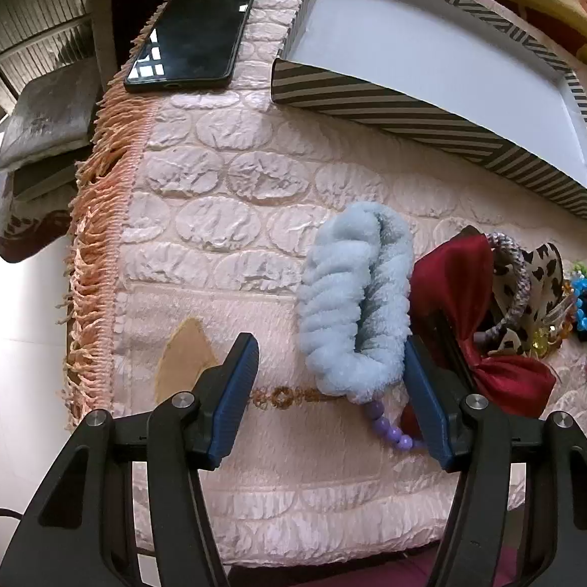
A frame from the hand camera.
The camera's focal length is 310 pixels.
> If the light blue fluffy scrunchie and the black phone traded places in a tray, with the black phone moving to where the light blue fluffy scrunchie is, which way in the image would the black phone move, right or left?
right
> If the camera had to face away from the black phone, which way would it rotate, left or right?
right
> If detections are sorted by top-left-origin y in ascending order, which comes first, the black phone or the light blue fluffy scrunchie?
the black phone
